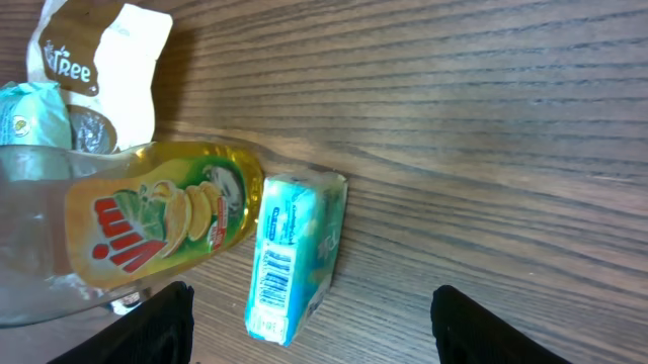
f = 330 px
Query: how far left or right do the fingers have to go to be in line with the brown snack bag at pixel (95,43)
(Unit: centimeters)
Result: Left: 13.9 centimeters.
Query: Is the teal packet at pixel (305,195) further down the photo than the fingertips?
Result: No.
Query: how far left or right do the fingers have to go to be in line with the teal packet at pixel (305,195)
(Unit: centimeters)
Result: Left: 0.7 centimeters.
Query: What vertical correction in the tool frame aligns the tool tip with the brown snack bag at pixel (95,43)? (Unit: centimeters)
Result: Up: 6.5 centimeters.
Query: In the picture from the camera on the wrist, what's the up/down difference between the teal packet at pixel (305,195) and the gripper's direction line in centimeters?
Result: Up: 0.8 centimeters.
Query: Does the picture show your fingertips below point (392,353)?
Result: No.
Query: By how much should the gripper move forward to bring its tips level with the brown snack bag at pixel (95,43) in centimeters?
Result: 14.2 centimeters.
